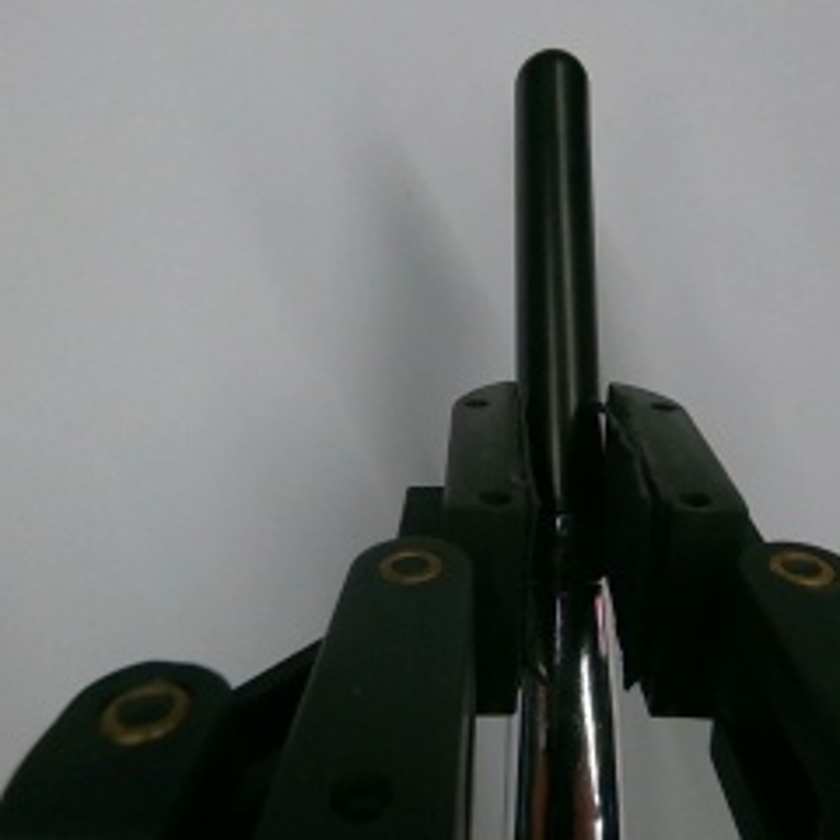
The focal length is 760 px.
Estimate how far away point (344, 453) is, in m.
0.136
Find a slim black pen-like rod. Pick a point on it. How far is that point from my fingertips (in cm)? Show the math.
Where the fingertips would meet: at (555, 464), depth: about 11.2 cm
Slim black pen-like rod: at (554, 215), depth: about 9.5 cm
Ahead = object depth - fingertip depth = 9.5 - 11.2 = -1.7 cm
Right of the fingertips: about -0.1 cm
Down from the fingertips: about -3.2 cm
Distance = sqrt(ahead^2 + right^2 + down^2) = sqrt((-1.7)^2 + (-0.1)^2 + (-3.2)^2) = 3.6 cm
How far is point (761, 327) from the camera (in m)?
0.160
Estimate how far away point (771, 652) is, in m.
0.061
